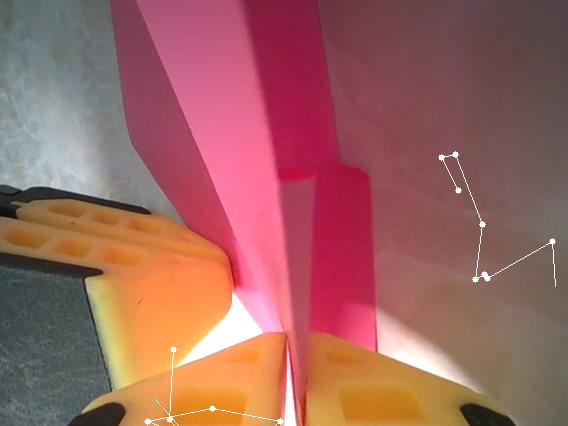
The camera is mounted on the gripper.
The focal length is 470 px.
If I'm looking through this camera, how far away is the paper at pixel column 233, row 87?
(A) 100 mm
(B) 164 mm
A
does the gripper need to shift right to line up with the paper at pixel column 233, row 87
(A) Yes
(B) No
B
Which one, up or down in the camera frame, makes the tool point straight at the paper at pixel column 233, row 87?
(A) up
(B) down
A
